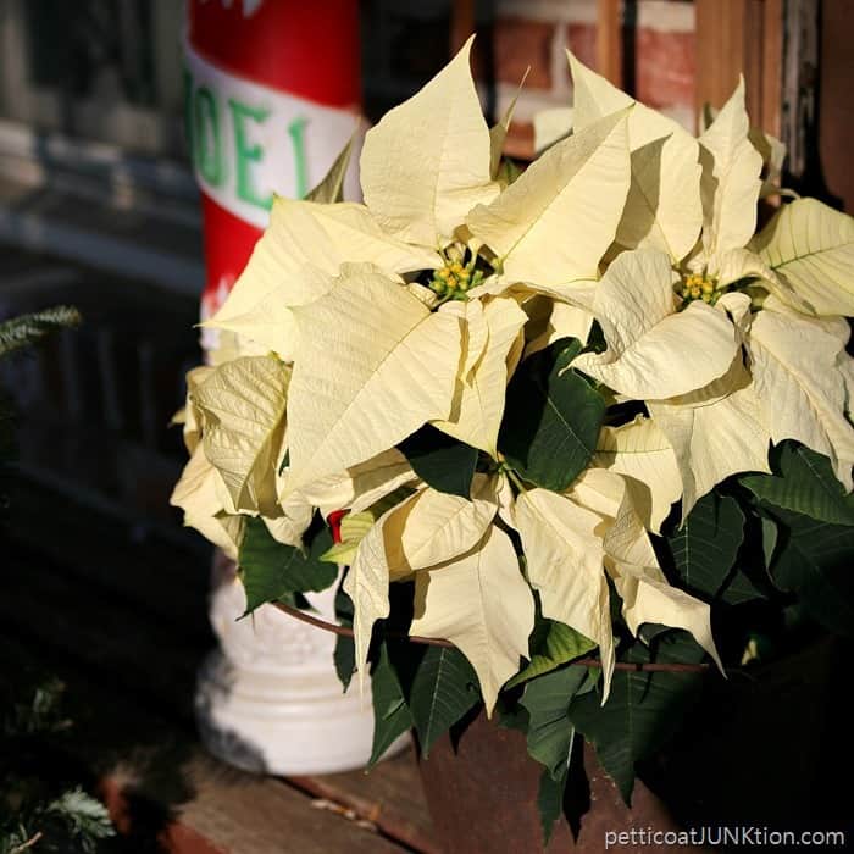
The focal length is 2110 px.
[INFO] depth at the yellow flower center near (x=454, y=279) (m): 1.238
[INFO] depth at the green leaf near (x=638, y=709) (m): 1.251
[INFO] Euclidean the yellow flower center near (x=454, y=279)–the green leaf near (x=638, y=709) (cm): 27.6
